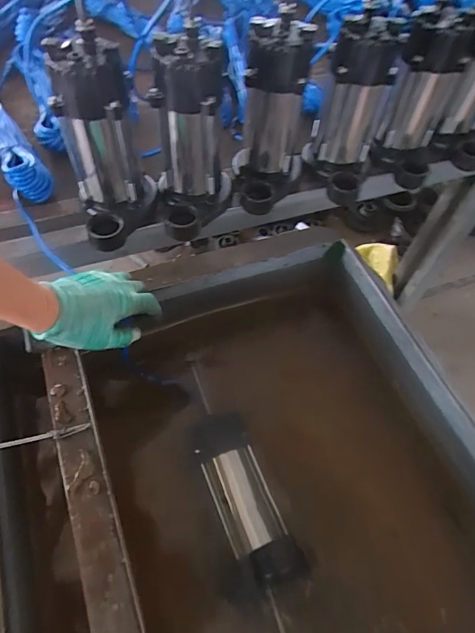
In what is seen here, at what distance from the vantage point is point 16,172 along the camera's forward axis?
24.40 inches

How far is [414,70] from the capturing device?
627mm

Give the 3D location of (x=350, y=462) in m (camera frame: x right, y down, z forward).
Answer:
(0.161, 0.208, 0.578)

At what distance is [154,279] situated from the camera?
59.0cm

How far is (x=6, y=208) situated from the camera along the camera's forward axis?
2.168 ft

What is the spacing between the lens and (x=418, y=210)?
5.398ft

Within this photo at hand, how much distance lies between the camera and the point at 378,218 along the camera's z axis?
1.689 m

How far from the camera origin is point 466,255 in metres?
1.485

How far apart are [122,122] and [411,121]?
0.481 metres

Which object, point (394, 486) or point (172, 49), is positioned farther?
point (394, 486)

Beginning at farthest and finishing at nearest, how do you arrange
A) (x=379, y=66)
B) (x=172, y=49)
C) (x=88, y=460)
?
(x=379, y=66)
(x=172, y=49)
(x=88, y=460)

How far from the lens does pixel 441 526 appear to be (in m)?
0.560

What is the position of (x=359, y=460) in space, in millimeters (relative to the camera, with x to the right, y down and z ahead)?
(172, 203, 576)

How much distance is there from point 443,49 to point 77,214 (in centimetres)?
60.7

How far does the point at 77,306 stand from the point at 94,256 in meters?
0.205

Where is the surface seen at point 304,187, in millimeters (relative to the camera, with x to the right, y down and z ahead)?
(116, -224, 710)

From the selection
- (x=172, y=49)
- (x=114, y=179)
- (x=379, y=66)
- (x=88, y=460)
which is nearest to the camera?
(x=88, y=460)

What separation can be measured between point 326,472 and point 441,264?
0.775 m

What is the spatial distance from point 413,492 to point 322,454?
0.134 metres

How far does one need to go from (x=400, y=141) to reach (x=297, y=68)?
0.941 feet

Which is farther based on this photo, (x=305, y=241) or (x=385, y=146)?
(x=385, y=146)

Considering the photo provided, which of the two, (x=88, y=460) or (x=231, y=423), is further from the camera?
(x=231, y=423)

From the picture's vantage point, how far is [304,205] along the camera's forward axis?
743mm
